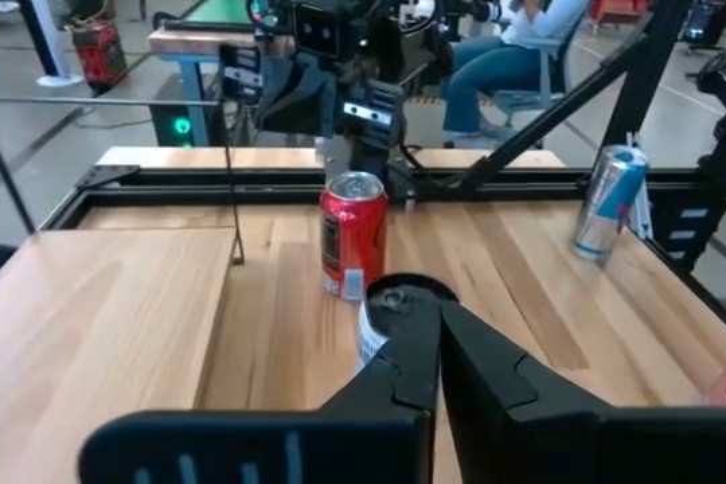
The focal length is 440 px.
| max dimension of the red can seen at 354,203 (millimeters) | 130 |
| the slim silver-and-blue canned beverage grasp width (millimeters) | 50 |
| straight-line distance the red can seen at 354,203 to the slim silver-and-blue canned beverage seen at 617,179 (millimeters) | 296 |
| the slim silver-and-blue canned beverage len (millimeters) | 139 |
